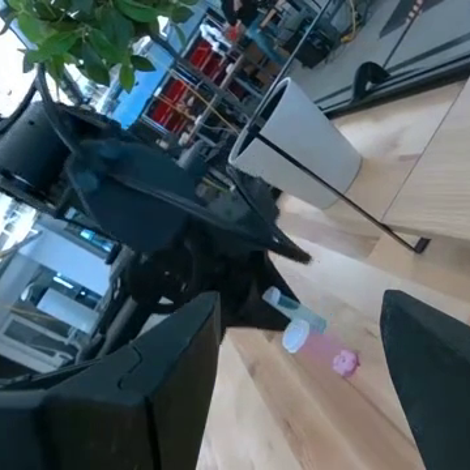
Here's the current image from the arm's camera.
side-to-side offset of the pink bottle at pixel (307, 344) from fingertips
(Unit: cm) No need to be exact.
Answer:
That's 2 cm to the right.
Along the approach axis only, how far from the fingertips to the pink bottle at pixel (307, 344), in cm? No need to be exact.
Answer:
That'd be 19 cm.
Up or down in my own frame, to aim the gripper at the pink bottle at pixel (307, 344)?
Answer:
Move down.
